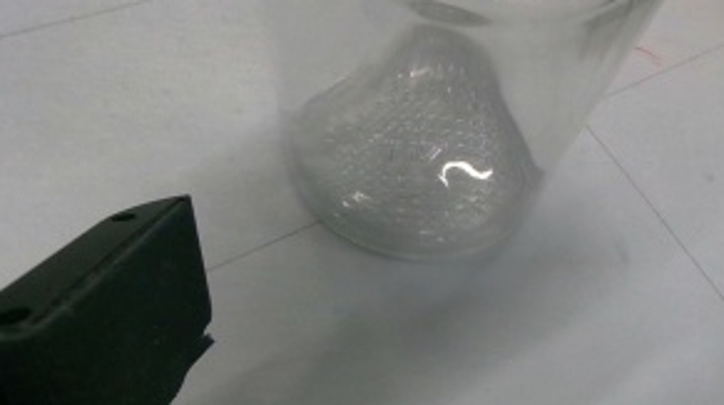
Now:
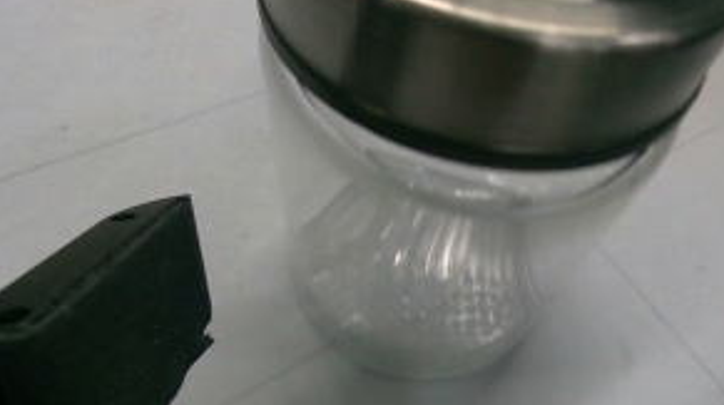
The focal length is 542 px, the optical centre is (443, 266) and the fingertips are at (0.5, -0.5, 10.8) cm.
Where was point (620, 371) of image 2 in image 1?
[616, 270]
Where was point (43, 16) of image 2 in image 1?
out of view
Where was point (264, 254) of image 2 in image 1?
[257, 129]
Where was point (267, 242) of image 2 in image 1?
[260, 118]
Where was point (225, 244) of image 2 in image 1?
[217, 118]
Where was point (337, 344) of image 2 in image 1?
[326, 220]
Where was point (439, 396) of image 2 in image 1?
[428, 276]
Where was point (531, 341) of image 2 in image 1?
[524, 229]
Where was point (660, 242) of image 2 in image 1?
[669, 146]
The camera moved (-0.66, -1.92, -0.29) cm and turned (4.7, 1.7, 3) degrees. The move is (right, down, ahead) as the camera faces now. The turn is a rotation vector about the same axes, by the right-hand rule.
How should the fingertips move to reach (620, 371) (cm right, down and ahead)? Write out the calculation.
Match in image 1: (616, 270)
Lens distortion: small
Without the rotation = (616, 270) rotated by (-4.7, -1.7, -3) degrees = (600, 306)
Disparity in y = 306 - 371 = -65 px
Pixels from centre = 306 - 266 = 40 px
Depth = (focal length × move down - pixels from centre × move ahead) / disparity = (542 × (-1.92) - 40 × (-0.29)) / (-65) = (-1040.64 - (-11.6)) / (-65) = -1029.04 / (-65) = 15.8 cm
Right of the camera = (x - centre x) × depth / focal length = (620 - 443) × 15.8 / 542 = 5.2 cm
Down from the camera = (y - centre y) × depth / focal length = (371 - 266) × 15.8 / 542 = 3.1 cm
Offset = (right, down, depth) - fingertips = (5.2, 3.1, 15.8) - (0.5, -0.5, 10.8) = (4.7, 3.6, 5.0) cm
Would the fingertips close on that exact spot? no
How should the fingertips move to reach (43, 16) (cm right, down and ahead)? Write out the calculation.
Match in image 1: out of view, so can't triangulate
Depth by eye ≈ 18.2 cm
Right of the camera ≈ -13.6 cm
Down from the camera ≈ -8.5 cm
Offset = (right, down, depth) - fingertips = (-13.6, -8.5, 18.2) - (0.5, -0.5, 10.8) = (-14.1, -8.0, 7.4) cm
Would the fingertips close on that exact spot? no
